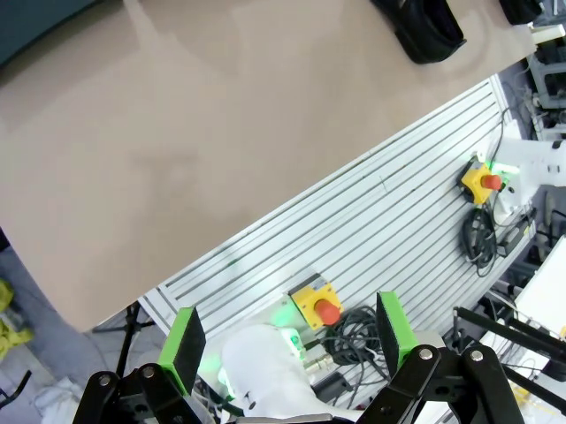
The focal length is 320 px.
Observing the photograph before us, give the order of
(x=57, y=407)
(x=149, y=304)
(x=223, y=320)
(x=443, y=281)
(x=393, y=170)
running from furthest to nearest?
(x=57, y=407) > (x=443, y=281) > (x=393, y=170) > (x=223, y=320) > (x=149, y=304)

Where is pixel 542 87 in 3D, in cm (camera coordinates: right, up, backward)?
(199.5, 101.2, -176.7)

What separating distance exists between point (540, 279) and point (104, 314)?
114.5 cm

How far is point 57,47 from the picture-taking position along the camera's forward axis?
30.4 cm

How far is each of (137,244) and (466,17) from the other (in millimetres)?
734

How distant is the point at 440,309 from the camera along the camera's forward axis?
0.777 metres

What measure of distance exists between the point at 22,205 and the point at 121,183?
15.3 centimetres

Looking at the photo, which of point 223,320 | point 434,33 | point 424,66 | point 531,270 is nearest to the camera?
point 434,33

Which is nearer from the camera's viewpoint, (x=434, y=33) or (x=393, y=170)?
(x=434, y=33)

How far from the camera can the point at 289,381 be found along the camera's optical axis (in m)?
0.446

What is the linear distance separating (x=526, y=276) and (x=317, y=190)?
6.624 ft

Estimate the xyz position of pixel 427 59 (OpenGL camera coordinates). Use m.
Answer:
(0.229, 0.257, -0.442)

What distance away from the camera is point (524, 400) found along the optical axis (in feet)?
2.471

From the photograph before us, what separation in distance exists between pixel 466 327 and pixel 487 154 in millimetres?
497

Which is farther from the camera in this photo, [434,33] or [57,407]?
[57,407]

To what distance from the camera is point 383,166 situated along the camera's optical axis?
64.3 centimetres

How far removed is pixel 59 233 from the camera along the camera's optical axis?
35.1cm

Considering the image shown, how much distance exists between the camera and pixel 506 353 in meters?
0.807

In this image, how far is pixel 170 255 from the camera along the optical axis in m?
0.405

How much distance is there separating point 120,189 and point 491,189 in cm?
74.5

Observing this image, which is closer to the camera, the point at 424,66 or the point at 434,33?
the point at 434,33

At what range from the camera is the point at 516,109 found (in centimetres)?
182.5

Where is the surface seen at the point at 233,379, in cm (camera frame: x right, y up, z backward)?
(-9.0, -28.1, -50.6)
